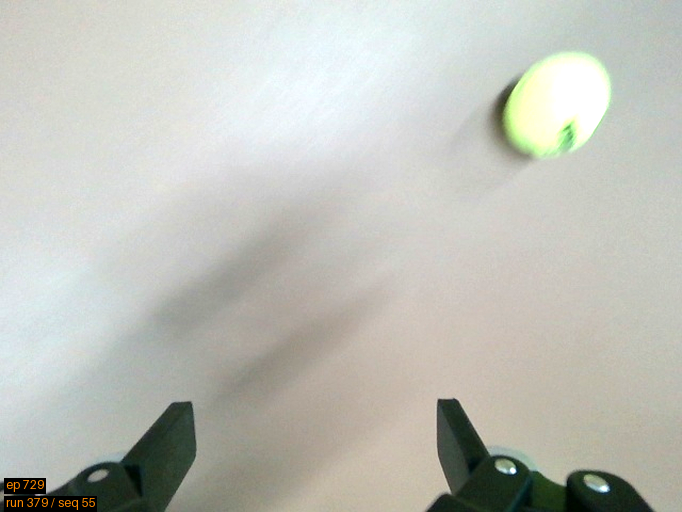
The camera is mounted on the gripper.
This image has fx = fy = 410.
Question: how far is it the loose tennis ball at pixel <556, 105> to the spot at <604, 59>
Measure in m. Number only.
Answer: 0.103

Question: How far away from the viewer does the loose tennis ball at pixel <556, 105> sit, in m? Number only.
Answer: 0.292

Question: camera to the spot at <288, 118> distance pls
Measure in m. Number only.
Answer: 0.321

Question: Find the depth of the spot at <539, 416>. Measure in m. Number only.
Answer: 0.427

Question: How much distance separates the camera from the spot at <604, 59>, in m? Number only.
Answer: 0.344

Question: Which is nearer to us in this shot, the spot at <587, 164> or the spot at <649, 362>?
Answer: spot at <587, 164>

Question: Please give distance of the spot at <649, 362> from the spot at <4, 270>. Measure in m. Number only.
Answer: 0.606

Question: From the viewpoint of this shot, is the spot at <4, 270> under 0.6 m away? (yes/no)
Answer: yes

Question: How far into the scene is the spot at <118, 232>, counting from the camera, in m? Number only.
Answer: 0.325

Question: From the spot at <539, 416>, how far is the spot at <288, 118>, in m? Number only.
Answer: 0.385

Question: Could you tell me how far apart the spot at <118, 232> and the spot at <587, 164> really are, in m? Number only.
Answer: 0.403

